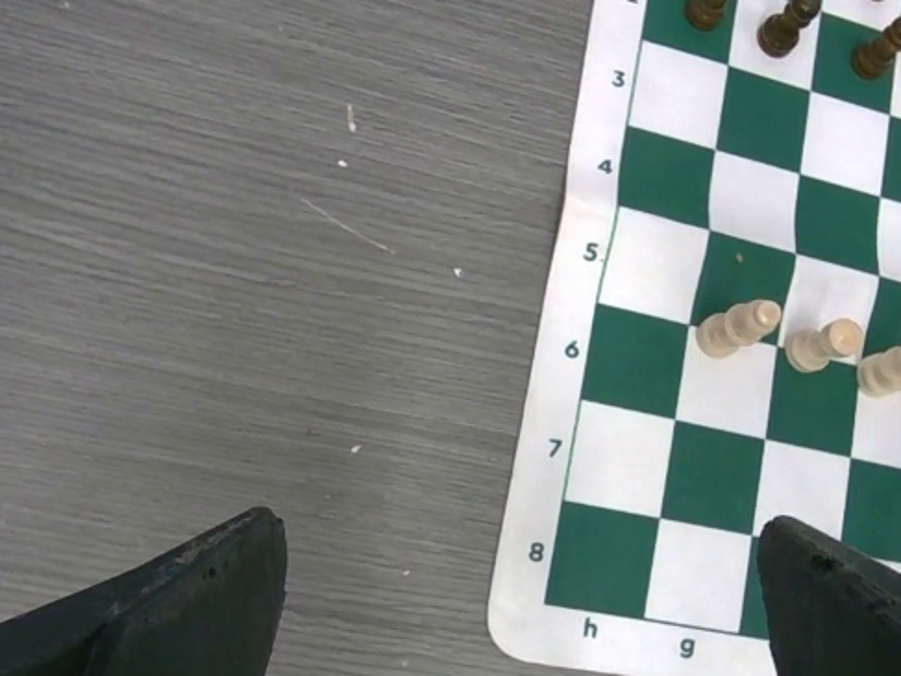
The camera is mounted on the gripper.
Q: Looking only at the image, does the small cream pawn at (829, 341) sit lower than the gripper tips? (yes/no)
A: no
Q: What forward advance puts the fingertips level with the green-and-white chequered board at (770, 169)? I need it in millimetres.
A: 203 mm
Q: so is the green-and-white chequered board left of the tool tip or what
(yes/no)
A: no
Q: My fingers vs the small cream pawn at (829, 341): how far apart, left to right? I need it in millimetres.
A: right by 107 mm
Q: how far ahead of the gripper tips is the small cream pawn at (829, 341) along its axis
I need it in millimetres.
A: 125 mm
